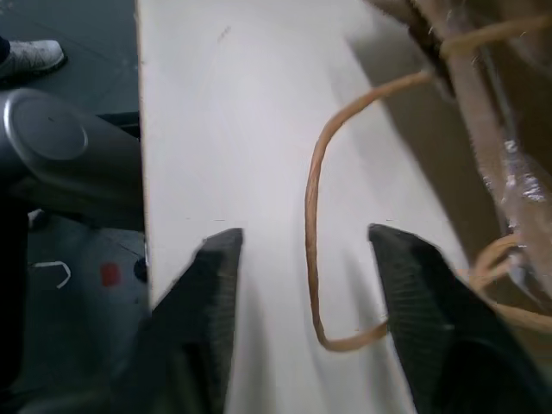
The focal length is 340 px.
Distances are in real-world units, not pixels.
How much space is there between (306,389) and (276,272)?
0.142ft

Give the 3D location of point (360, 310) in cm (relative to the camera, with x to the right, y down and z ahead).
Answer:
(3.4, 4.0, 13.1)

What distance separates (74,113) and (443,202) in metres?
0.31

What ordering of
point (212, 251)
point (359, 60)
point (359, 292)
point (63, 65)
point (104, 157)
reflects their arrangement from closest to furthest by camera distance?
point (212, 251)
point (359, 292)
point (359, 60)
point (104, 157)
point (63, 65)

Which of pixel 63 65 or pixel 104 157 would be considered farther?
pixel 63 65

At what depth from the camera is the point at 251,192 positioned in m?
0.15

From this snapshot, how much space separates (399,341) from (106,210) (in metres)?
0.33

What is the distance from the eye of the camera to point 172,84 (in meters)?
0.17

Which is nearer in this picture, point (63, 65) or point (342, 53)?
point (342, 53)

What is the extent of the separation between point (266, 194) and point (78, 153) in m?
0.22

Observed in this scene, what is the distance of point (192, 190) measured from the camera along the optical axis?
146 millimetres

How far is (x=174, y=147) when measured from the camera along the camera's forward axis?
0.502 feet

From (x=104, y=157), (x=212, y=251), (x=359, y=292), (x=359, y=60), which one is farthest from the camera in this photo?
(x=104, y=157)

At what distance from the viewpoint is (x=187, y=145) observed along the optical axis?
15.5cm

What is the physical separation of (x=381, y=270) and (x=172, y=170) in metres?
0.10

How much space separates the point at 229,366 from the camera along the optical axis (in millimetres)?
80

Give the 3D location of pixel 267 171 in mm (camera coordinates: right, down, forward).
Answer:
(-2, -16, 153)

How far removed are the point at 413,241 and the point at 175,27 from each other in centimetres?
16.7

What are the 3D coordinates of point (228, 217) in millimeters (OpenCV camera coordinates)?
(-18, 5, 143)

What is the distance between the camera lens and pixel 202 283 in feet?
0.23

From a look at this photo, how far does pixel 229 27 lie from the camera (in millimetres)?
184

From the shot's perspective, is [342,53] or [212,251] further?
[342,53]

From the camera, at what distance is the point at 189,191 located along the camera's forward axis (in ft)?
0.48
